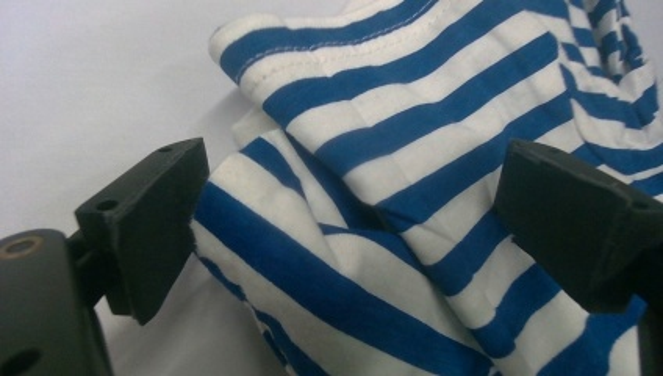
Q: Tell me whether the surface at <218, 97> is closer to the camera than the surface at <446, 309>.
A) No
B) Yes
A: A) No
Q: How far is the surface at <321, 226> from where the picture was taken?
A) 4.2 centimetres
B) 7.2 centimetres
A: B) 7.2 centimetres
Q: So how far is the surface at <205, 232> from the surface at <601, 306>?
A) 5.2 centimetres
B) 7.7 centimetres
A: B) 7.7 centimetres
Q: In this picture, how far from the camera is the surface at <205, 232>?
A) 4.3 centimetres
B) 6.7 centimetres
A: B) 6.7 centimetres
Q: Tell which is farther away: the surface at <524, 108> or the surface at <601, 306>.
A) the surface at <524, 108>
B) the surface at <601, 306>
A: A) the surface at <524, 108>
